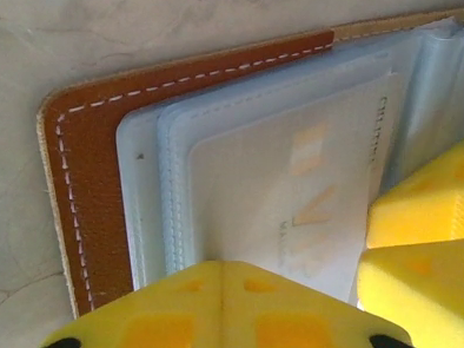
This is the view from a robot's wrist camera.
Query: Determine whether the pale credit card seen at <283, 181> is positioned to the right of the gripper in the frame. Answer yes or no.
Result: yes
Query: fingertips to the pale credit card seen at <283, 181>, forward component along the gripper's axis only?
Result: 0.4 inches
